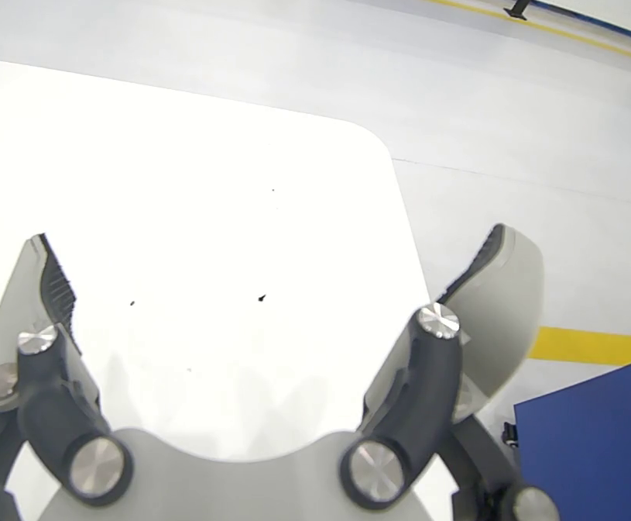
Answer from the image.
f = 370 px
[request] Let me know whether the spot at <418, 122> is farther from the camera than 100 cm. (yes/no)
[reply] Yes.
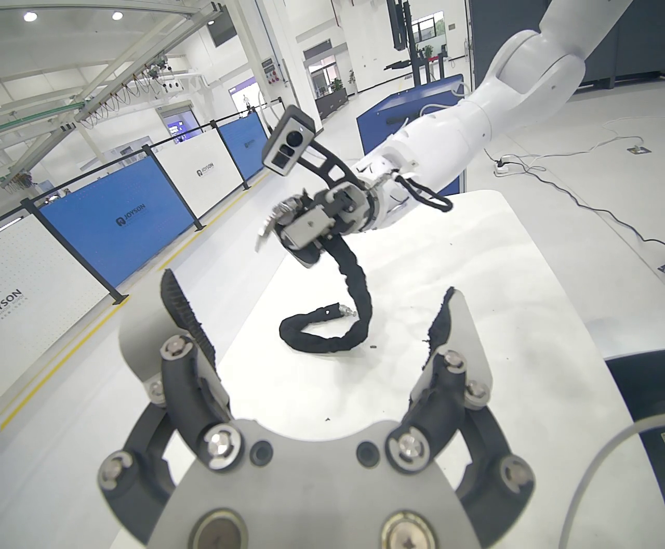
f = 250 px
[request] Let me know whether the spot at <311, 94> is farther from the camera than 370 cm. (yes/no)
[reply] Yes.
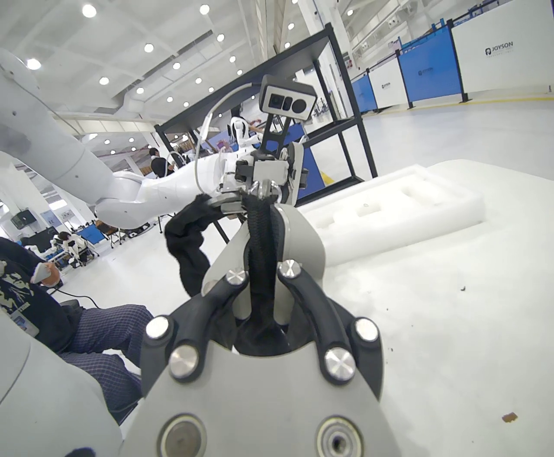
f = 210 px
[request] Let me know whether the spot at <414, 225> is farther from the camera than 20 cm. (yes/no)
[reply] Yes.
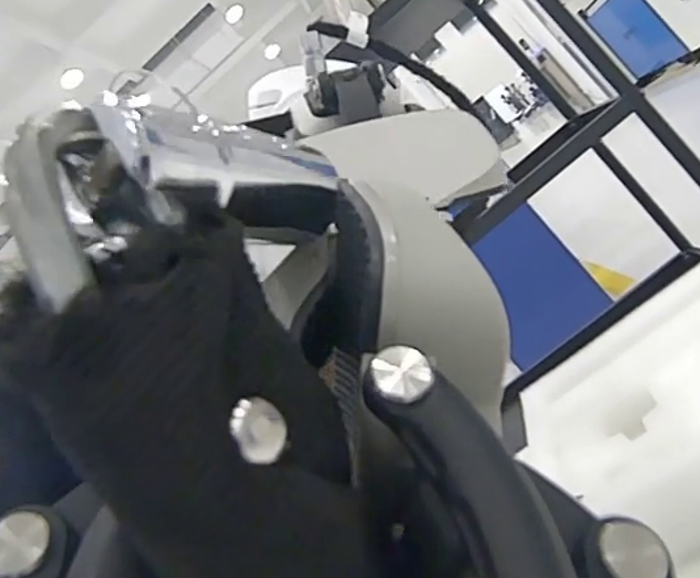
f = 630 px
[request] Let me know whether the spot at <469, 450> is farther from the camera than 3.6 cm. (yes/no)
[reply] Yes.
